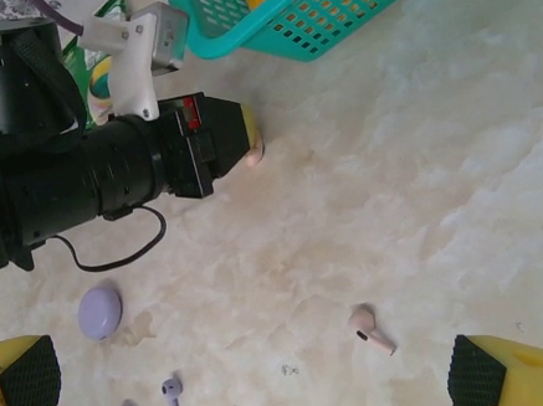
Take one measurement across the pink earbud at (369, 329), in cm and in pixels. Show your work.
True span ≈ 3.0 cm
Endpoints: (355, 307), (381, 348)
Apparent span = √((381 - 355)² + (348 - 307)²) = 49 px
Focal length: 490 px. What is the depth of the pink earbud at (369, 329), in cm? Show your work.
Depth = focal length × true span / apparent span = 490 × 3.0 / 49 = 30.0 cm
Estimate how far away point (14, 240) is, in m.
0.259
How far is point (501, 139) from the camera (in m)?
0.290
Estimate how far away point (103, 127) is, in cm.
31.2
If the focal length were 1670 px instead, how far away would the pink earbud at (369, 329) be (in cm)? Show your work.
Depth = focal length × true span / apparent span = 1670 × 3.0 / 49 = 102.2 cm
